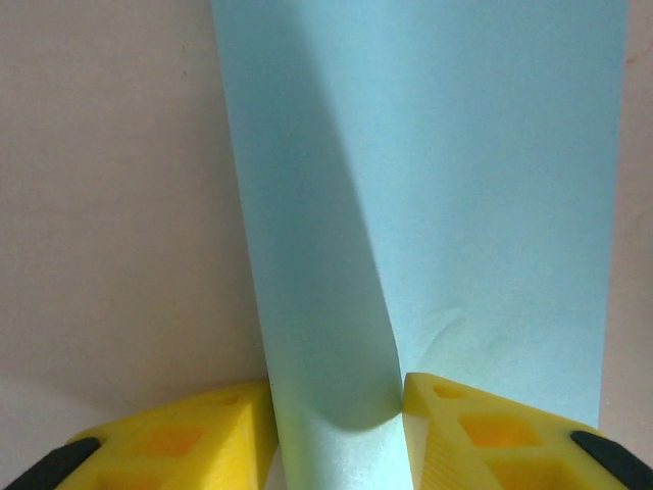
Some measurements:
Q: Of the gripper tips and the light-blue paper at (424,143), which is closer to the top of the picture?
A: the light-blue paper at (424,143)
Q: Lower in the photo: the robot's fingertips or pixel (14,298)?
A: the robot's fingertips
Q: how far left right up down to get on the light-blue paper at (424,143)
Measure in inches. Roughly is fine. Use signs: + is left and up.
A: (-1, 2)
